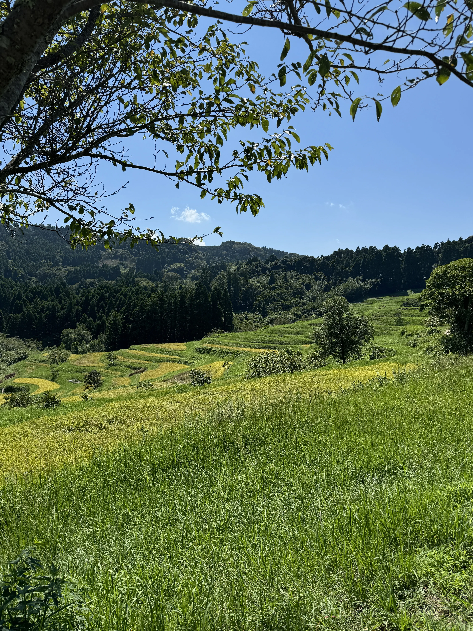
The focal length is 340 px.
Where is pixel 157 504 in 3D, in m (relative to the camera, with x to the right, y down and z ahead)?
(-0.98, 2.35, 4.18)

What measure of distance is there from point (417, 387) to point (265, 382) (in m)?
11.2

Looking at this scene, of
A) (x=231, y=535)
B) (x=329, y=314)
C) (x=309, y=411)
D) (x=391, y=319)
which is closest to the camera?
(x=231, y=535)

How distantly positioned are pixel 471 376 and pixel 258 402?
664cm

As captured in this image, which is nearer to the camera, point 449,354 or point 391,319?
point 449,354

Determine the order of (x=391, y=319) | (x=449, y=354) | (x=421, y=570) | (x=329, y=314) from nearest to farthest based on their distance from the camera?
(x=421, y=570)
(x=449, y=354)
(x=329, y=314)
(x=391, y=319)

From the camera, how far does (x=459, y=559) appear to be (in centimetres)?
242

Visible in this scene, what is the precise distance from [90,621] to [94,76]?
419 cm

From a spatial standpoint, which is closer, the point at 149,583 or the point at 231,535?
the point at 149,583

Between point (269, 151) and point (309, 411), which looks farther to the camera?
point (309, 411)

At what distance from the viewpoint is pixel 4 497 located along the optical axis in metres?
5.31

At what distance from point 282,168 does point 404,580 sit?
3.49 meters

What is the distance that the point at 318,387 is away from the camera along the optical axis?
16.8 m

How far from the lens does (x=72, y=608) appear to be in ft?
6.24

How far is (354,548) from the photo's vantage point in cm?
261

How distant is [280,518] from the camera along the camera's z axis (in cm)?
327

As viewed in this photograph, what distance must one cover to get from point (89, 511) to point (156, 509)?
98cm

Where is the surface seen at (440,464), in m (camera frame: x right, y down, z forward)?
(2.59, 1.89, 4.30)

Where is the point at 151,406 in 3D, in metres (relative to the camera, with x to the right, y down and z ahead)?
(-3.69, 3.95, 14.52)

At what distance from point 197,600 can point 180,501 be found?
205 centimetres

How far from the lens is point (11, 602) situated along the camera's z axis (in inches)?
71.7

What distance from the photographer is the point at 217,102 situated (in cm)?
340

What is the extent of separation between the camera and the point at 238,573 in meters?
2.44
